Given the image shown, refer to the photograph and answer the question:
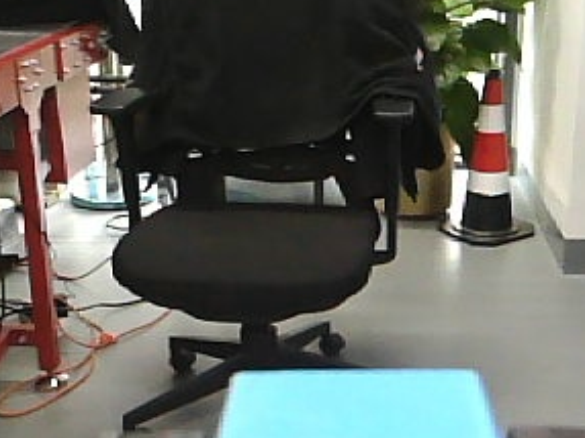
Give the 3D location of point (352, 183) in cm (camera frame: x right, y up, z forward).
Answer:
(12.6, 7.5, 211.2)

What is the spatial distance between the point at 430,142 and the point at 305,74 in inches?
11.56

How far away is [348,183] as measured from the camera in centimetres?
211.8

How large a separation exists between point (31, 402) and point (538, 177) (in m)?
1.690

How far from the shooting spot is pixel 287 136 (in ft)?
6.915

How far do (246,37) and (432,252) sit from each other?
115.1cm

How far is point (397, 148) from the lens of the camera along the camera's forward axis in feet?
6.400

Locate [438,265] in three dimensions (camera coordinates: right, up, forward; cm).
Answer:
(42.6, -13.5, 293.2)

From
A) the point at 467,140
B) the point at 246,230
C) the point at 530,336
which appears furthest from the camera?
the point at 467,140

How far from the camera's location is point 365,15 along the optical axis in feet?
6.743

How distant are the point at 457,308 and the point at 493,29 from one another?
947mm

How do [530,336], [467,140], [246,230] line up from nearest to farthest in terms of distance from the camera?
[246,230] < [530,336] < [467,140]

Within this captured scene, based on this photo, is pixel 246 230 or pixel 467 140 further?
pixel 467 140

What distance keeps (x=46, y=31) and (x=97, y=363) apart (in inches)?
30.84

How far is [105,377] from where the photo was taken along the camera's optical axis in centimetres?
234.4

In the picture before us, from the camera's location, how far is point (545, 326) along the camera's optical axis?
2534 mm

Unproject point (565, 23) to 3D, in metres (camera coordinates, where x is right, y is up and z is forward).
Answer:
(0.764, 0.548, 2.807)

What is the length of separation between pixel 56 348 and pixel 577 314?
129.9cm

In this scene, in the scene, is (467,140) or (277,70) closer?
(277,70)

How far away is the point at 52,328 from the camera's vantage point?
7.556 ft

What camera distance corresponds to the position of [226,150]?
2153mm

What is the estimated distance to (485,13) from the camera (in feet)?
10.497
